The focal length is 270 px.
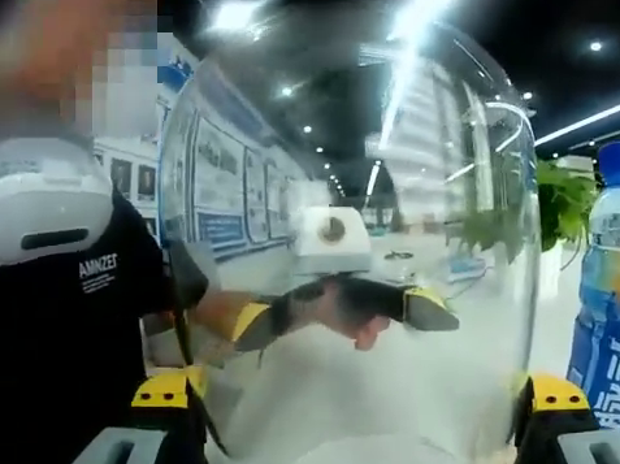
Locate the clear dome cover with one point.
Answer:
(363, 235)

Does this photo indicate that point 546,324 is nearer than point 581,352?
No

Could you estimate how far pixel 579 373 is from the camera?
83 millimetres

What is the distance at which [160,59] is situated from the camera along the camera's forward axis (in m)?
1.533

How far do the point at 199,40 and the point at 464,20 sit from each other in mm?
2449

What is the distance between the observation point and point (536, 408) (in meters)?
0.050

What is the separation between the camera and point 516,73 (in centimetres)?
210.8

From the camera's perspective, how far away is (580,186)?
0.325m

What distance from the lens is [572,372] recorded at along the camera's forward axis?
9.0cm

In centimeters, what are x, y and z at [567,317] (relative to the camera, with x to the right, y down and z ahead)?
(43.4, 14.8, 29.9)

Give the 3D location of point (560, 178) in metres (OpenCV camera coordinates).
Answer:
(0.440, -0.105, 0.333)

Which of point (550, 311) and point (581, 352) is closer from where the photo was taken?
point (581, 352)

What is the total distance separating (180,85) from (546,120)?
4.647m

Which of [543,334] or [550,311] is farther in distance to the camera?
[550,311]

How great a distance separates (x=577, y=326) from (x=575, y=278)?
68.2 centimetres

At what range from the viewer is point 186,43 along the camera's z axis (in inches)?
71.30

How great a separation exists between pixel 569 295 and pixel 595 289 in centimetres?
52.6

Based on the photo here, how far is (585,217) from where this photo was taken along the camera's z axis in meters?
0.309
